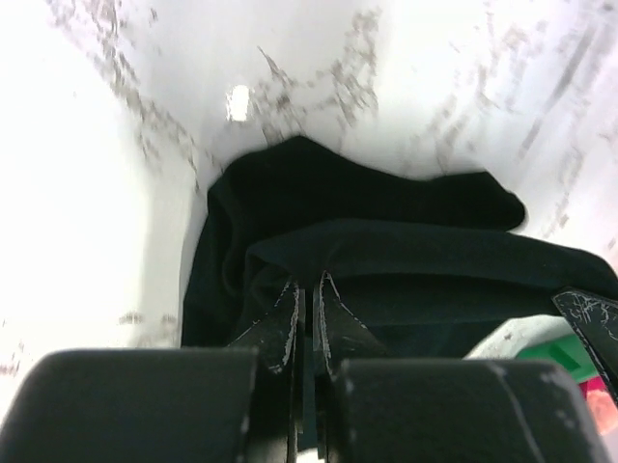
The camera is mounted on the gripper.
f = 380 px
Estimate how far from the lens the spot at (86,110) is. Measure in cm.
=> about 14.2cm
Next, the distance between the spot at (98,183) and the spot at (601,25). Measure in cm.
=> about 29.3cm
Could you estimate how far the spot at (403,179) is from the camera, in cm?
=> about 22.4cm
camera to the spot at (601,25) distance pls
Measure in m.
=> about 0.227m
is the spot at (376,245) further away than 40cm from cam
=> no
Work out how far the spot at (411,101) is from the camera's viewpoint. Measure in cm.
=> about 20.1cm
